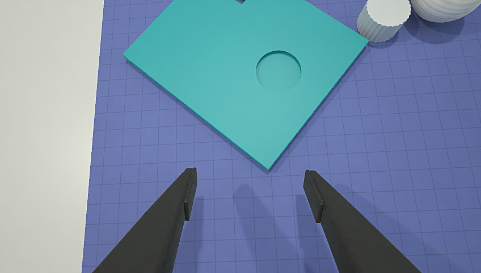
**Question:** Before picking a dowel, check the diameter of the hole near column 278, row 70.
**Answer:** 3.3 cm.

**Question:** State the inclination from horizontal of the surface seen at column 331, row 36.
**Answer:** 0°.

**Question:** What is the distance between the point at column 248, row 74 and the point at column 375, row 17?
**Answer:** 9.7 cm.

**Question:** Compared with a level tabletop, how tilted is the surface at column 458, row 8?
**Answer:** 77°.

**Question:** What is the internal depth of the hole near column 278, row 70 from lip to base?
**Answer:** 0.3 cm.

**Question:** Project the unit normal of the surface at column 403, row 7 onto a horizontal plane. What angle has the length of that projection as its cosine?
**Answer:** 90°.

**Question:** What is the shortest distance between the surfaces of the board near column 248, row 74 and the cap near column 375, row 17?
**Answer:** 0.5 cm.

